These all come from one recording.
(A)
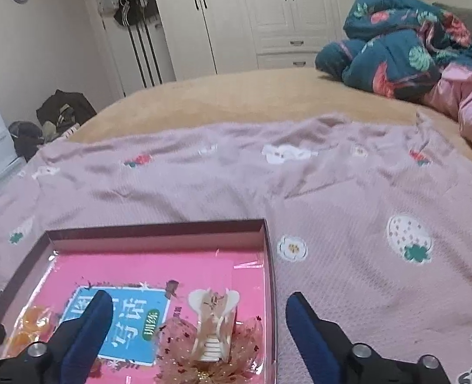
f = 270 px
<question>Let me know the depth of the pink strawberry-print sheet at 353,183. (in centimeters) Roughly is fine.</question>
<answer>The depth is 37 cm.</answer>
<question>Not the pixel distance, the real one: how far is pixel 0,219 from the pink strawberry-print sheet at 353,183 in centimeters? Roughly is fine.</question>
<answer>Just about 67 cm.</answer>
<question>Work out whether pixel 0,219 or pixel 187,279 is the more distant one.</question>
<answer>It's pixel 0,219.</answer>
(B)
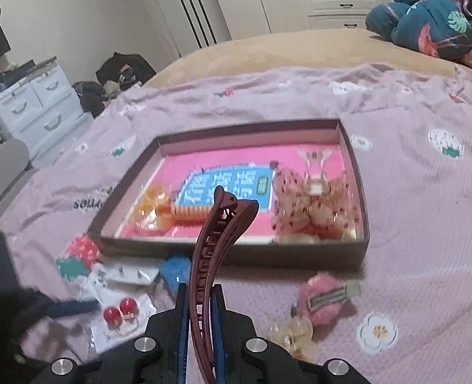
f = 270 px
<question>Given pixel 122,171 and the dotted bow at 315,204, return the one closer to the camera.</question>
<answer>The nearer one is the dotted bow at 315,204.</answer>
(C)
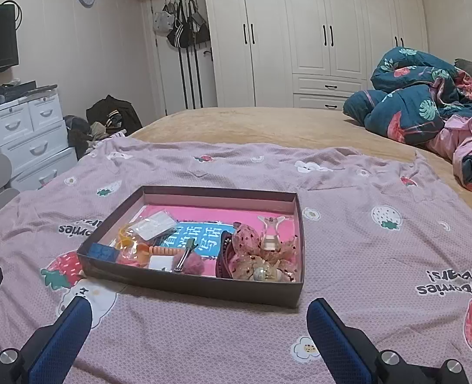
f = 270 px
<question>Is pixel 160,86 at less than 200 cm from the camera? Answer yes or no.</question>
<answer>no</answer>
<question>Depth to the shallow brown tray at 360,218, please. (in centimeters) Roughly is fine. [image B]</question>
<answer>It's roughly 22 cm from the lens.</answer>
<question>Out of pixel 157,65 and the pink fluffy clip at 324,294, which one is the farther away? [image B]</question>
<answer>Farther: pixel 157,65</answer>
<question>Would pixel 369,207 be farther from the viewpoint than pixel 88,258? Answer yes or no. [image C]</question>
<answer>yes</answer>
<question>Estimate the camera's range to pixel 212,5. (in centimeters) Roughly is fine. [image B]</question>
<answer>That's 265 cm.</answer>
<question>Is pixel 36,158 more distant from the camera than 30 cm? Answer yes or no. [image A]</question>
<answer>yes</answer>
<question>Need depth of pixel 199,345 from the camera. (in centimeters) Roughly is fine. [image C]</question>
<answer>It's roughly 24 cm from the lens.</answer>
